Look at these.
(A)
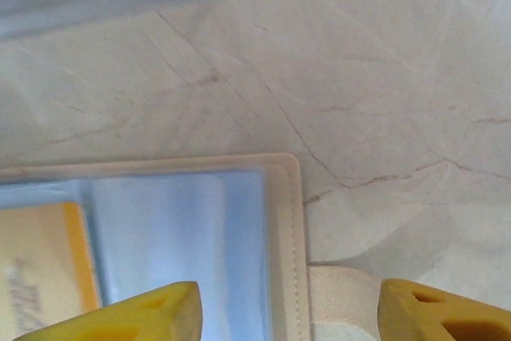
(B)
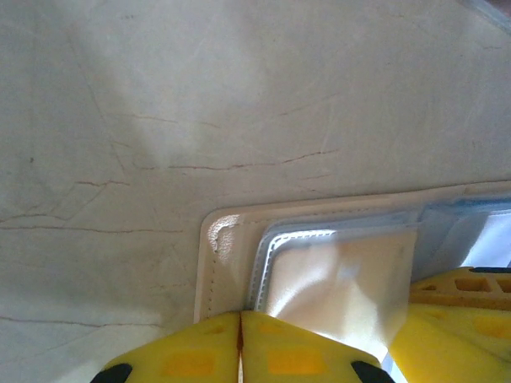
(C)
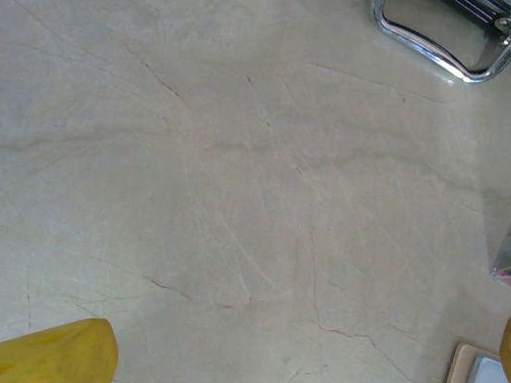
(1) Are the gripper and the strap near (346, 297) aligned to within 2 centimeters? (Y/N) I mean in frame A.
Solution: N
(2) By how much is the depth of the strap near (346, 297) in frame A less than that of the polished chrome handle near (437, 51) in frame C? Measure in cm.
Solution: 11.2 centimeters
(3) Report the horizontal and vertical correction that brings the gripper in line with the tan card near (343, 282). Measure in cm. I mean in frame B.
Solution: right by 3.3 centimeters, up by 0.4 centimeters
